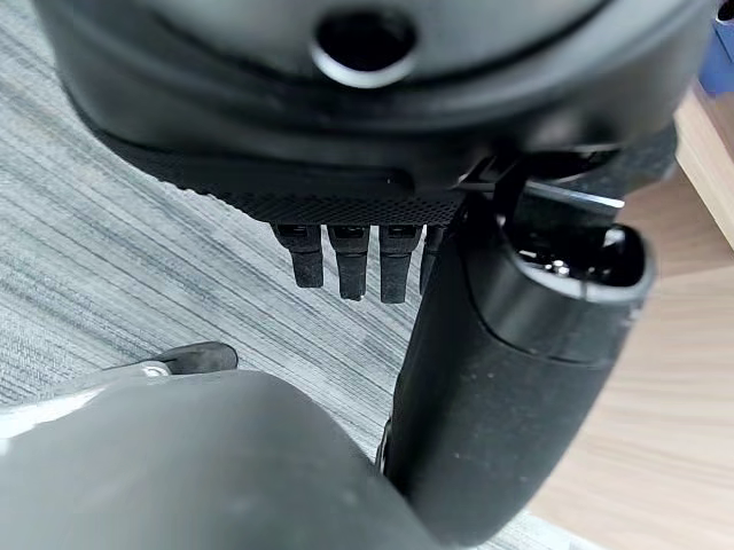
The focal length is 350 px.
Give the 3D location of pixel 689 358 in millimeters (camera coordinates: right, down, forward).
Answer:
(399, 93, 452)

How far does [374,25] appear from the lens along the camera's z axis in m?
0.040

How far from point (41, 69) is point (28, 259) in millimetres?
236

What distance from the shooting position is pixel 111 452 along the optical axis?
79 millimetres

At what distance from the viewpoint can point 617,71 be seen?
0.042 meters

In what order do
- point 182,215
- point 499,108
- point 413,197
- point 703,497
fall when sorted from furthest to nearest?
point 182,215, point 703,497, point 413,197, point 499,108

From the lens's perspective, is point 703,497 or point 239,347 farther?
point 239,347

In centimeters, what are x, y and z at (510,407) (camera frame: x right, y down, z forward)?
(2.2, 2.1, 6.1)

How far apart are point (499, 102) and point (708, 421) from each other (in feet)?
1.816

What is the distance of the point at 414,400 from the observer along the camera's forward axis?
0.255ft

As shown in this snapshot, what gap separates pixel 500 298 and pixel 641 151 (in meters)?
0.031

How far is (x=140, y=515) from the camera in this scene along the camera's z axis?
7.7 centimetres

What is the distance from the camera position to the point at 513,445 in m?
0.065

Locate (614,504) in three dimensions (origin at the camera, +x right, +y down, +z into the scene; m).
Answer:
(0.302, 0.285, 0.453)

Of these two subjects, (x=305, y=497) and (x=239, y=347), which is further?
(x=239, y=347)

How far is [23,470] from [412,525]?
9.0 centimetres

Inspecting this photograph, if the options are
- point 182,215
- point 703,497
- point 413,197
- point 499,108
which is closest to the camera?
point 499,108

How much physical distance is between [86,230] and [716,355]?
2.692 ft

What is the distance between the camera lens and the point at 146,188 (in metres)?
0.488

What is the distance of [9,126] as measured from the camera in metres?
0.426

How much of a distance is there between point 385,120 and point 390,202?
25 millimetres

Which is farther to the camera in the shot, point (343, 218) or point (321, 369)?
point (321, 369)

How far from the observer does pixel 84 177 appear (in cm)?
45.9
